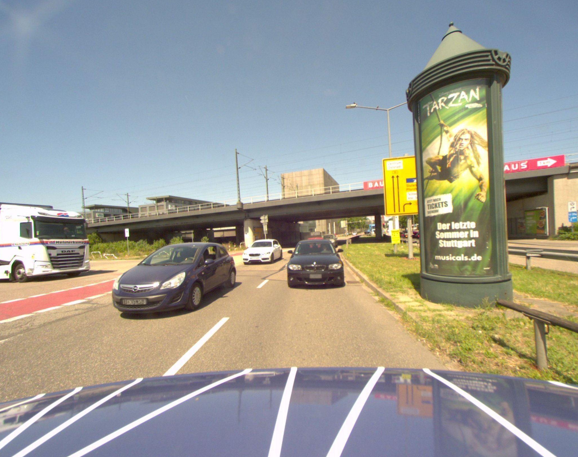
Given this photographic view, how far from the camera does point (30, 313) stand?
6.49 metres

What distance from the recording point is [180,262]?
7434mm

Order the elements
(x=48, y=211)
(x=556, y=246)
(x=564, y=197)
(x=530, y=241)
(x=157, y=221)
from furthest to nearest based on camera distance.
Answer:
(x=157, y=221)
(x=530, y=241)
(x=564, y=197)
(x=556, y=246)
(x=48, y=211)

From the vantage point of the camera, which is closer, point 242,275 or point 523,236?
point 242,275

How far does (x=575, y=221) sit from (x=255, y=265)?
93.1 feet

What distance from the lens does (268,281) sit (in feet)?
31.9

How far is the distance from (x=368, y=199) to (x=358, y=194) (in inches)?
92.0

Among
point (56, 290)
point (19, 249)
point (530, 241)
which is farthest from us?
point (530, 241)

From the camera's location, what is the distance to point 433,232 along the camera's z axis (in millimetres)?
4774

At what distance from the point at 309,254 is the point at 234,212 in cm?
3452

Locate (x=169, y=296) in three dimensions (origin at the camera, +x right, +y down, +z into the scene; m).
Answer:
(-2.34, 1.34, 5.08)

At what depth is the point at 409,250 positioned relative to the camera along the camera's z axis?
1933cm

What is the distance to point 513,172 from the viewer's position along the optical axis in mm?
25604

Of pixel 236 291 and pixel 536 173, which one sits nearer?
pixel 236 291

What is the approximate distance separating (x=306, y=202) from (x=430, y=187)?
1274 inches

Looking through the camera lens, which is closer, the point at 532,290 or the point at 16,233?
the point at 532,290

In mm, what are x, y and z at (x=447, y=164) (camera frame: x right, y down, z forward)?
(2793, -1124, 4514)

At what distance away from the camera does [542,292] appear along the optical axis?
5.66m

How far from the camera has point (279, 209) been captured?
3894 cm

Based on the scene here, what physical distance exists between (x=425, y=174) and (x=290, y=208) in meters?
33.4

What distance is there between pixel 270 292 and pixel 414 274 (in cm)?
499

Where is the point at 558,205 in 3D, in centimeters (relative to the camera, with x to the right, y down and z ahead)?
(2498, -207, 2338)

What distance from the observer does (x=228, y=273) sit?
763 cm
